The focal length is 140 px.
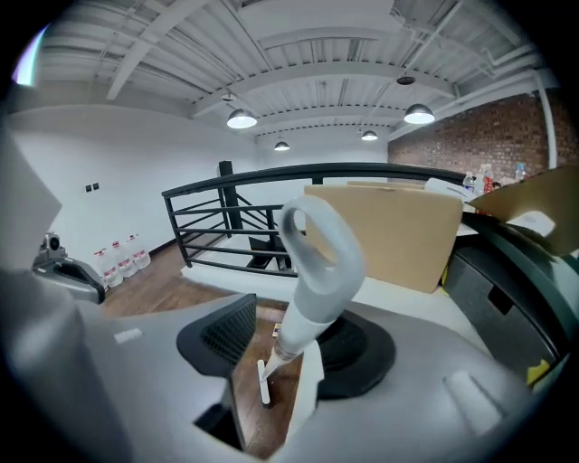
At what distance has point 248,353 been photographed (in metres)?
0.65

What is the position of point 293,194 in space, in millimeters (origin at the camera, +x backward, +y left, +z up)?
(-6007, -350, 1486)

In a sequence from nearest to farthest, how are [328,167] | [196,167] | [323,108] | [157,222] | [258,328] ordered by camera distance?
[328,167]
[258,328]
[157,222]
[196,167]
[323,108]

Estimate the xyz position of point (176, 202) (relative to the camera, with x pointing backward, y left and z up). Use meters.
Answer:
(-2.375, 2.254, 0.538)

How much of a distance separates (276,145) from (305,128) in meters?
1.84

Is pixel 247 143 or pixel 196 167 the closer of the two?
pixel 196 167

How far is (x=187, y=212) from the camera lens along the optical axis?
108.6 cm

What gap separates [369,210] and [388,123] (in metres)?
6.52

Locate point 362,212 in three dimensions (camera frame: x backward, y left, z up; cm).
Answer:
(-17.0, -10.4, 2.0)

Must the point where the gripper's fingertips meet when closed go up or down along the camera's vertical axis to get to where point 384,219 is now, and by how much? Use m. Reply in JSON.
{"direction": "up", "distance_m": 0.064}

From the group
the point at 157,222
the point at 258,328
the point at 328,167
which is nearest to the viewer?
the point at 328,167

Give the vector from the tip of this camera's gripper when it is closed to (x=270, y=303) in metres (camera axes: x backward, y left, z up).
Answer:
(-0.933, 0.114, -0.569)

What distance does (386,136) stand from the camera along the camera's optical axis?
419.0 cm

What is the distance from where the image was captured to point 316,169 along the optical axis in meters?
0.70

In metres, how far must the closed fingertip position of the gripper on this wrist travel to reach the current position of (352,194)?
0.15

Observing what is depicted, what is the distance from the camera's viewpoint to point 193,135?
2471 millimetres

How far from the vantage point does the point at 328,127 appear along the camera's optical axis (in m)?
4.68

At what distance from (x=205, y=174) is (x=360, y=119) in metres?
5.49

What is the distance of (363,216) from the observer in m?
0.17

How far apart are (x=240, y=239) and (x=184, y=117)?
3029mm

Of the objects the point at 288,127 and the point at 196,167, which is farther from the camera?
the point at 288,127

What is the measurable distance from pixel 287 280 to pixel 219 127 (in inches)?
174.47

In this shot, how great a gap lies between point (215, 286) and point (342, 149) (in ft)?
19.93

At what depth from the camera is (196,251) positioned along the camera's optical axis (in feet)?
5.02

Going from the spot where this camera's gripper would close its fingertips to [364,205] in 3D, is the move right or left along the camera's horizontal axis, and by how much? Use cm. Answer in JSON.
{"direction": "right", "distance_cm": 11.1}

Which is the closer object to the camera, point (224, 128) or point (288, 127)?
point (224, 128)

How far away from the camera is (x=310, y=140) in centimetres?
506.0
